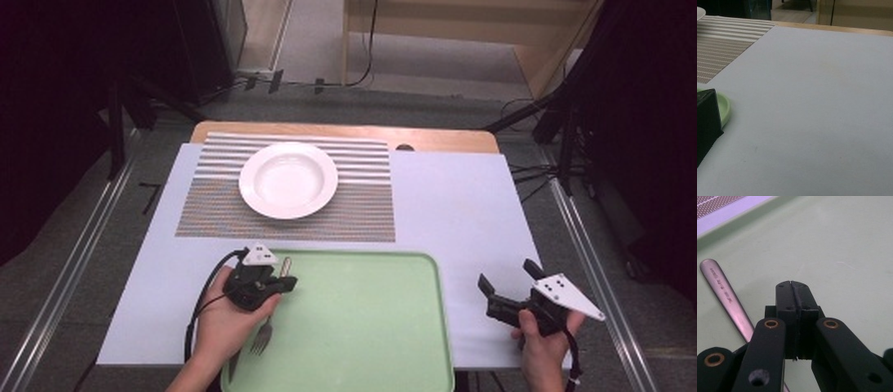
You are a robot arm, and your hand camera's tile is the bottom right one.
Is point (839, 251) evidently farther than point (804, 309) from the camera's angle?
Yes

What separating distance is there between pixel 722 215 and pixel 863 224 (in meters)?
0.14

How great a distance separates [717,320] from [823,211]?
141mm

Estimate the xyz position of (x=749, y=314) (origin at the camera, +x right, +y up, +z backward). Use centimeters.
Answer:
(-3.1, -1.4, -11.8)

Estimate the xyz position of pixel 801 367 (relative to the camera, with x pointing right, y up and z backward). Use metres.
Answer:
(0.004, -0.048, -0.116)

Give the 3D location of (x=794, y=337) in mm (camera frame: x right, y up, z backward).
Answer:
(0, -20, -81)

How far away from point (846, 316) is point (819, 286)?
3.0 centimetres

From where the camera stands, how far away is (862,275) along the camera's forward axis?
0.528 feet

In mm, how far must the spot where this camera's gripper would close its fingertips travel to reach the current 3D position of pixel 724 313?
44

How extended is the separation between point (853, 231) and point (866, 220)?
24 millimetres

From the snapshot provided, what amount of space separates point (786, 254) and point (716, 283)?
6.0 cm

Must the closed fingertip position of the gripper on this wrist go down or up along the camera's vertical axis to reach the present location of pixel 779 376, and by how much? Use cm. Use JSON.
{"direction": "down", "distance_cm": 2.1}

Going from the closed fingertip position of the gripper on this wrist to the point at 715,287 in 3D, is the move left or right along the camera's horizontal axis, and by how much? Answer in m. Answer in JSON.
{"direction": "left", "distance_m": 0.051}

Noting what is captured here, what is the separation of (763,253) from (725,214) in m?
0.05

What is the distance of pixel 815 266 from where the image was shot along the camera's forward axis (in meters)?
0.15

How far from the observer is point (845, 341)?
0.07 m

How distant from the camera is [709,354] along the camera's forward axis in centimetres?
5.6

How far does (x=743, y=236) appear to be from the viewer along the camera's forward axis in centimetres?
14.0

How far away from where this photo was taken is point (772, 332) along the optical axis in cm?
6.7

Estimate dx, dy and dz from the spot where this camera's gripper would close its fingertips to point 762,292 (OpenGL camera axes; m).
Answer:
(-0.019, 0.003, -0.015)

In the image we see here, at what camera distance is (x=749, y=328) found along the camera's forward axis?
4.51 inches

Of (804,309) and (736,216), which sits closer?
(804,309)

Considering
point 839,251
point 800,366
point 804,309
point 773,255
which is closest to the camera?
point 804,309

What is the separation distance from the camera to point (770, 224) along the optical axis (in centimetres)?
15.2

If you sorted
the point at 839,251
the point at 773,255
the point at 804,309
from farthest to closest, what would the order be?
the point at 839,251, the point at 773,255, the point at 804,309

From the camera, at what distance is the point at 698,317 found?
10.7 centimetres

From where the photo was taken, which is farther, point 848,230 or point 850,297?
point 848,230
